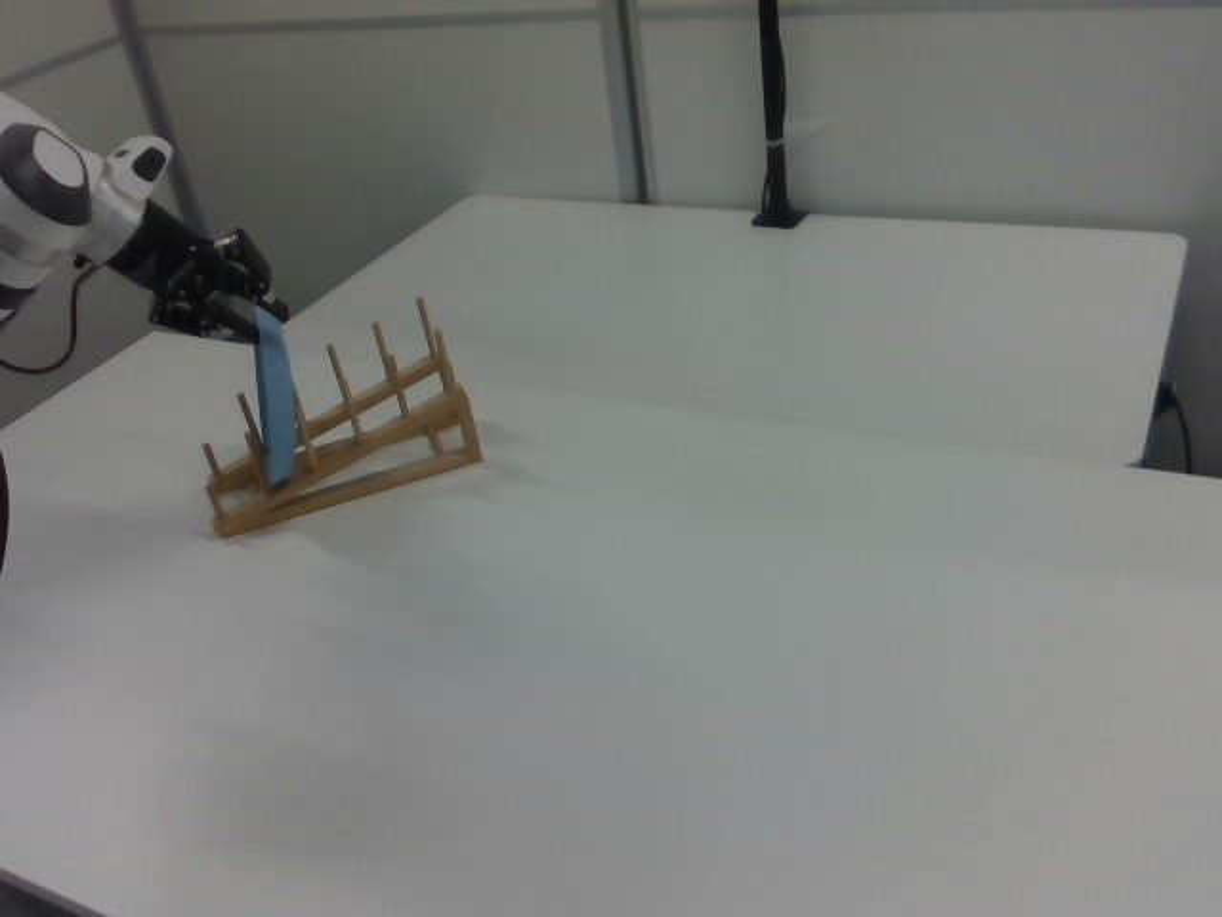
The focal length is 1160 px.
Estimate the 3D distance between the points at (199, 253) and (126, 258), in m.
0.068
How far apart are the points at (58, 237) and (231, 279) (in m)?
0.231
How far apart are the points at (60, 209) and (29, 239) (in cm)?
3.5
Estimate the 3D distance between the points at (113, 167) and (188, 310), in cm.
17.4
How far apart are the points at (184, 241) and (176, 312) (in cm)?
10.3
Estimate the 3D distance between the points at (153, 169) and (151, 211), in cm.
4.2
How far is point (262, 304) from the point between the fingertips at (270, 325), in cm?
4.1
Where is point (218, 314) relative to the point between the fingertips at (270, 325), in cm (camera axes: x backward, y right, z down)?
2.4, -4.6, -0.9
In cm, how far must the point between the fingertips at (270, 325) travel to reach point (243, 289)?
6.6
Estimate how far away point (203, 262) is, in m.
1.129
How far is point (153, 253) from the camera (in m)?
1.084
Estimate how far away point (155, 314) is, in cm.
116.5
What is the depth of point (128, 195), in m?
1.055
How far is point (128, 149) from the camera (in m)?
1.086
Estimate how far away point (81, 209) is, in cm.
95.4
